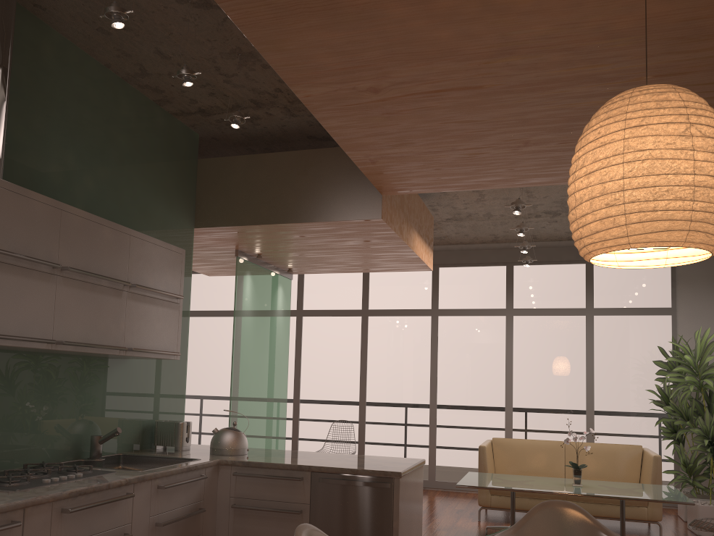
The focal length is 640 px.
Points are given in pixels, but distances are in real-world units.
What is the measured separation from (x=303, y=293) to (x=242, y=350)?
143 inches

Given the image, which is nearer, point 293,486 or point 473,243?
point 293,486

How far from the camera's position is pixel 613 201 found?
5.31ft

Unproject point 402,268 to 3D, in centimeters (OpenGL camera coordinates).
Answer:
(48, -1, -667)

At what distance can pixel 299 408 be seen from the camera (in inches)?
365

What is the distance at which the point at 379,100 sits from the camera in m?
3.22

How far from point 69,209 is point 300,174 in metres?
2.03

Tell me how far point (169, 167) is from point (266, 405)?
269cm

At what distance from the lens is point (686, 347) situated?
669 cm

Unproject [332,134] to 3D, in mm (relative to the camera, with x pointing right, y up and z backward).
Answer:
(-136, 743, -3663)

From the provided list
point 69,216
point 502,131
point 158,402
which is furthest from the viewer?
point 158,402

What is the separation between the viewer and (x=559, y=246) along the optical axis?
866cm

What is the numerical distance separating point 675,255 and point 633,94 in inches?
19.0

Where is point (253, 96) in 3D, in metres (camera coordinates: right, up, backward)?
(-0.73, 1.20, -4.62)

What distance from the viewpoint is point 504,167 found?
13.5 feet

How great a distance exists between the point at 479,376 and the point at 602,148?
23.8 feet

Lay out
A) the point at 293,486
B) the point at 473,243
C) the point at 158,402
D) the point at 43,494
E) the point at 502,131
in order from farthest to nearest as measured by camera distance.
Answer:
the point at 473,243, the point at 158,402, the point at 293,486, the point at 502,131, the point at 43,494

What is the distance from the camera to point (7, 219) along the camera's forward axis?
293 cm

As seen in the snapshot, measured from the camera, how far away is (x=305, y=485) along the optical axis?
3.82 m

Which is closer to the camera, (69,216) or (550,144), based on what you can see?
(69,216)

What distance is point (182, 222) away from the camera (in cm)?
504

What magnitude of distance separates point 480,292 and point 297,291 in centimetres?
272

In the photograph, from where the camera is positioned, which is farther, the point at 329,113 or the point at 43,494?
the point at 329,113
